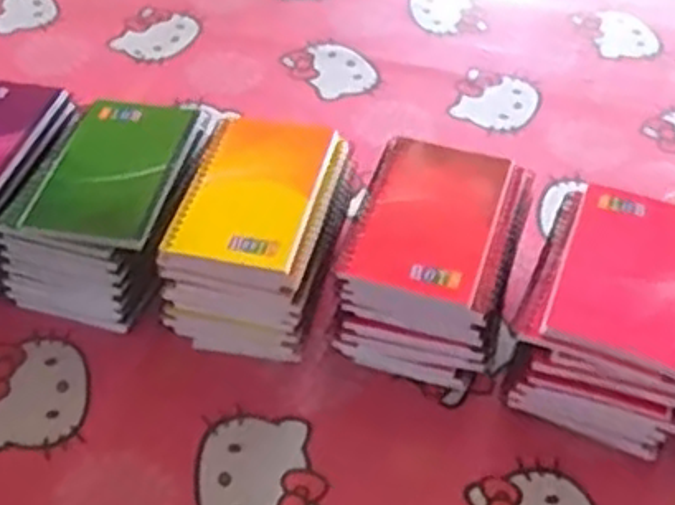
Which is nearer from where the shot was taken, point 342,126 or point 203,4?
point 342,126

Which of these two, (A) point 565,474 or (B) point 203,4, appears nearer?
(A) point 565,474

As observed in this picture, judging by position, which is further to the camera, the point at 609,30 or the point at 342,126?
the point at 609,30

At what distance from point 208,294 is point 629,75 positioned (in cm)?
45.1

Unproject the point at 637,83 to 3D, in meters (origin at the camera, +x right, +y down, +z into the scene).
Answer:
(0.266, -0.149, 0.810)

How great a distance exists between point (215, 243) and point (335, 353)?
4.31 inches

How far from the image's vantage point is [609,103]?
2.596 ft

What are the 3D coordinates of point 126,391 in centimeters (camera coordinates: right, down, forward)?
(-13.2, 8.6, 59.6)

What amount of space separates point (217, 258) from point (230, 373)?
8.3cm

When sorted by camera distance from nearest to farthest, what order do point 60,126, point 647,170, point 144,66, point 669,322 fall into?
point 669,322, point 60,126, point 647,170, point 144,66

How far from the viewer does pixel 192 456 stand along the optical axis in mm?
565

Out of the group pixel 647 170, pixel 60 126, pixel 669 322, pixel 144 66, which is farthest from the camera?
pixel 144 66

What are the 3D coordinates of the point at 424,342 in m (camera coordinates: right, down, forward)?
(0.055, 0.055, 0.592)

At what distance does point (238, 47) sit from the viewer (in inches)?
33.09

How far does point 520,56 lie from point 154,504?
50.8 cm

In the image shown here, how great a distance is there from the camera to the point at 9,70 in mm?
816

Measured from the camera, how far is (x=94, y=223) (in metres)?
0.595

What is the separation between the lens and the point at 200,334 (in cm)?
61.9

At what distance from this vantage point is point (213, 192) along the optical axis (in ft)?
1.967

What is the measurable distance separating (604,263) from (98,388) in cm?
32.2

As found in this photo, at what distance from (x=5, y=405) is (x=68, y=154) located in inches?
6.54

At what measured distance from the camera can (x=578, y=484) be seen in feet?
1.820

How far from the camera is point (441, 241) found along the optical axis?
1.860 ft
